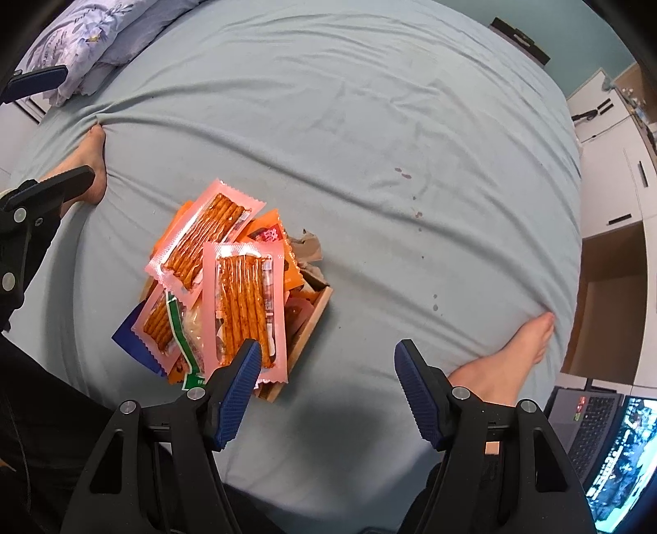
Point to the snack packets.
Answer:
(242,296)

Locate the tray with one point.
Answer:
[316, 316]

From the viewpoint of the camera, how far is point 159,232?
0.296 meters
